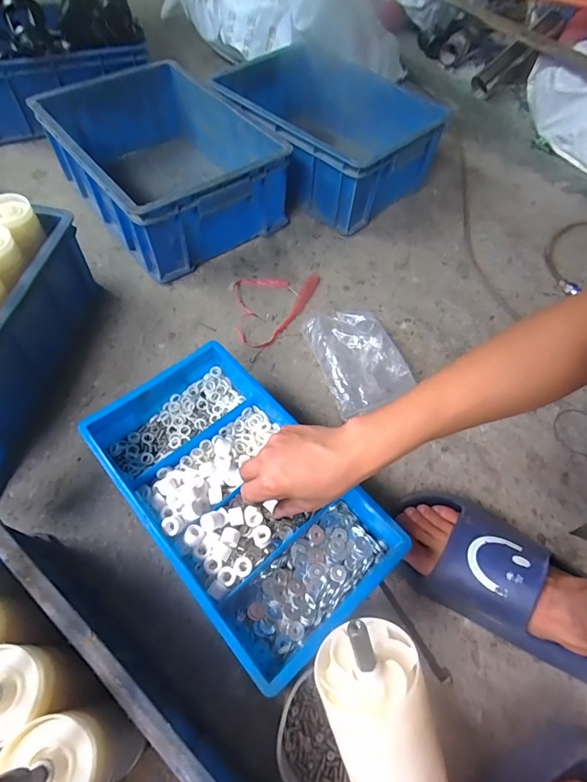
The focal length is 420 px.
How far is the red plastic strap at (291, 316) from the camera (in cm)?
70.2
